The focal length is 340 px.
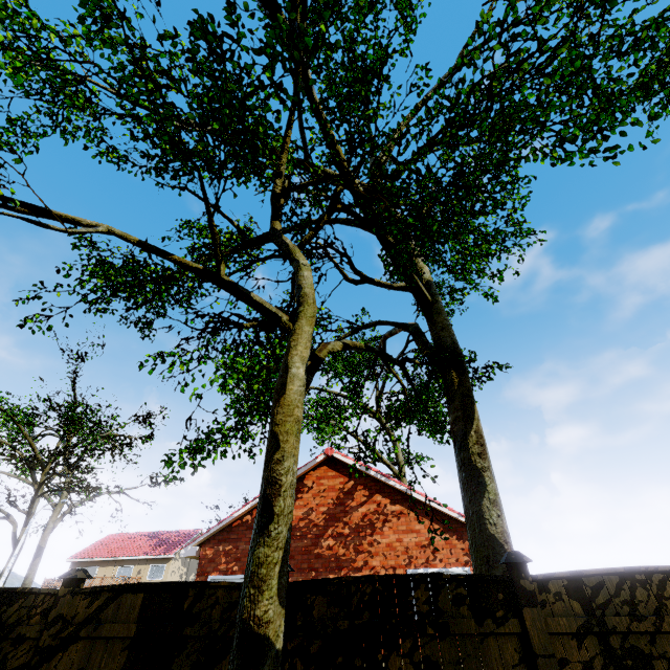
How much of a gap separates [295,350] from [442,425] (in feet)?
20.5

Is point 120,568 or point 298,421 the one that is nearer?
point 298,421

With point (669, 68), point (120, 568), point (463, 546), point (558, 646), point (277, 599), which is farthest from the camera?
point (120, 568)

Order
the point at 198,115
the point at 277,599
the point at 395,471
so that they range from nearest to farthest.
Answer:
the point at 277,599 < the point at 198,115 < the point at 395,471

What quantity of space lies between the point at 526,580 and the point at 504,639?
65 centimetres

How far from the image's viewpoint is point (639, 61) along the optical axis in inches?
349

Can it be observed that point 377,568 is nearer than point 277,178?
No

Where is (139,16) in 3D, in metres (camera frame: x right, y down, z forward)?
(-5.66, -9.23, 9.70)

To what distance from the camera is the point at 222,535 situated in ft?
41.8

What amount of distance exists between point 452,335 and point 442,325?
0.45m

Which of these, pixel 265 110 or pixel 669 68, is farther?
pixel 669 68

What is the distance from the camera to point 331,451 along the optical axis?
1358 centimetres

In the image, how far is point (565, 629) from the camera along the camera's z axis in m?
3.65

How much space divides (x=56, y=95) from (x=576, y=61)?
19.4 m

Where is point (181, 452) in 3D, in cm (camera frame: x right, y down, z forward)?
(-299, 230, 654)

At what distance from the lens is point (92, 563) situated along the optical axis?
3950cm

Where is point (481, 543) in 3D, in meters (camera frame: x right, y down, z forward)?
(3.05, 4.36, 6.99)

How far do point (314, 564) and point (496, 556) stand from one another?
721 cm

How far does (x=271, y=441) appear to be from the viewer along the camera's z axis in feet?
12.6

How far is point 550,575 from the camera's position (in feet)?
13.0

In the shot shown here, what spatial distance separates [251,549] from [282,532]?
1.06 ft

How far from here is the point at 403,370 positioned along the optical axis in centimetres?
811

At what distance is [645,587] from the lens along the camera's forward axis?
3.77 metres
